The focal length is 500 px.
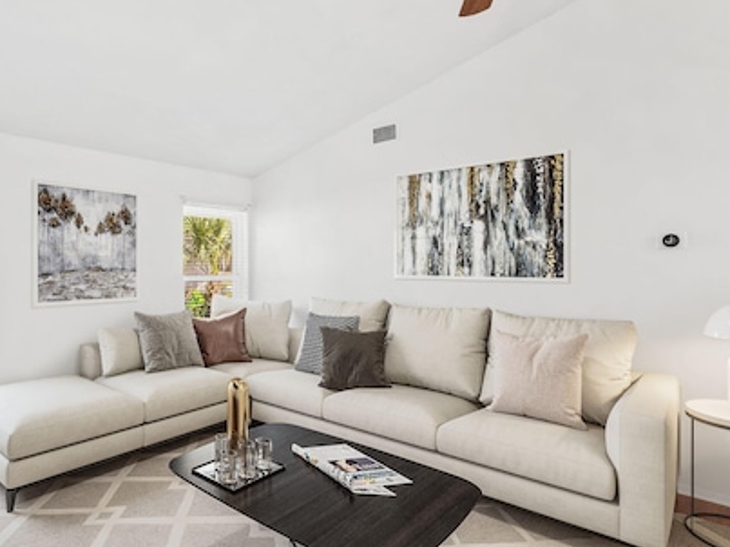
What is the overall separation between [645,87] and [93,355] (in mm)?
4164

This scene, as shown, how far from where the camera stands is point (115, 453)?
293cm

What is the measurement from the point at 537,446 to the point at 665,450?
0.52m

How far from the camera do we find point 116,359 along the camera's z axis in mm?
3544

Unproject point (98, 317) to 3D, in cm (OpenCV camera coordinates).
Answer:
(-224, 37, 389)

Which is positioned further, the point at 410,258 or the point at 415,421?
the point at 410,258

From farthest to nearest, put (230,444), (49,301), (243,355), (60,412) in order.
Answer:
(243,355)
(49,301)
(60,412)
(230,444)

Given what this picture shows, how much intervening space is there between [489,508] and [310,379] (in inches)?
55.8

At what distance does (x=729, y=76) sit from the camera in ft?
10.4

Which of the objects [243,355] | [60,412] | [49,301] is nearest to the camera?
[60,412]

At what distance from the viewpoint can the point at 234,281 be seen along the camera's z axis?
5264 millimetres

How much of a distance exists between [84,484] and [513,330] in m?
2.87

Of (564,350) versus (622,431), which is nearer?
(622,431)

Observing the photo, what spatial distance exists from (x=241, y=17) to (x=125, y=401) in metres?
2.46

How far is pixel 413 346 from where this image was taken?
366cm

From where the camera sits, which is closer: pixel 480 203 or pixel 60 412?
pixel 60 412

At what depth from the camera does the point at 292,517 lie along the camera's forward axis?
6.05ft

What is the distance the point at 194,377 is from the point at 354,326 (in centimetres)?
125

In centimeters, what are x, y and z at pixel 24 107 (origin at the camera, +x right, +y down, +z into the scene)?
(-229, -112, 303)

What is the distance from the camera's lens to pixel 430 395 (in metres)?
3.41

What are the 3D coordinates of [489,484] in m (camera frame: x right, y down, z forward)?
(0.63, 1.12, 2.81)

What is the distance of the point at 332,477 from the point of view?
7.19 feet

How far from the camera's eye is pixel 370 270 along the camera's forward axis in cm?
445
